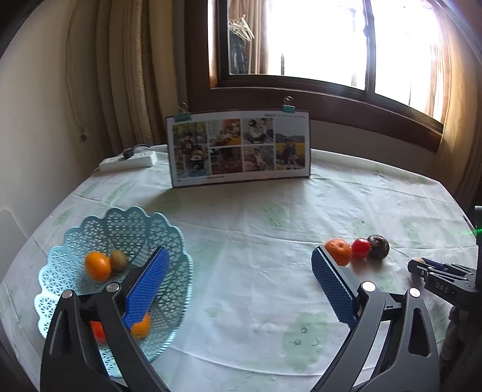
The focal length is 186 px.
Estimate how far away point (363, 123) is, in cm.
59.9
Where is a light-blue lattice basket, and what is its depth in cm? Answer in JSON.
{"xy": [120, 217], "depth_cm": 21.6}
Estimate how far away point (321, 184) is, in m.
0.357
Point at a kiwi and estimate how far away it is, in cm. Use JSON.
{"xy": [118, 260], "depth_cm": 18.6}
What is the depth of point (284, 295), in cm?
17.9
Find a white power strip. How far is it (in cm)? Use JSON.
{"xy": [129, 160], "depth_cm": 43.3}
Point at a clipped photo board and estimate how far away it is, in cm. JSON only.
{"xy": [239, 148], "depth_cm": 35.1}
